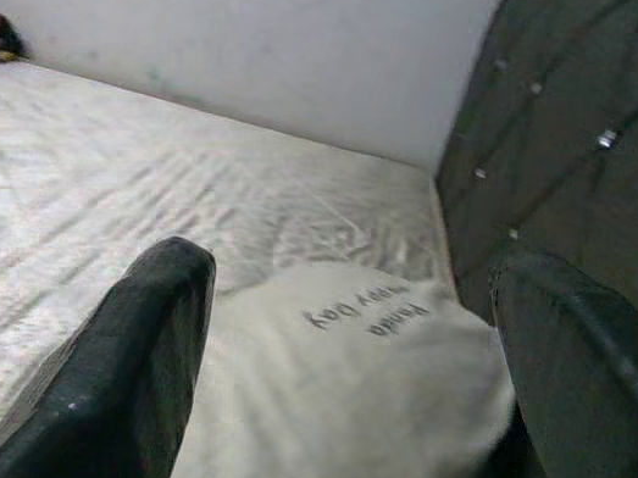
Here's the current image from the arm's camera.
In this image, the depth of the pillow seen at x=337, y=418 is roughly 37cm.
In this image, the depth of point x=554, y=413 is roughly 8cm.
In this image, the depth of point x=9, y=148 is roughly 97cm.
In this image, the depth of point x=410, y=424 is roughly 40cm.
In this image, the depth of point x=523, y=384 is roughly 9cm.
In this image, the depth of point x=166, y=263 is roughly 8cm.
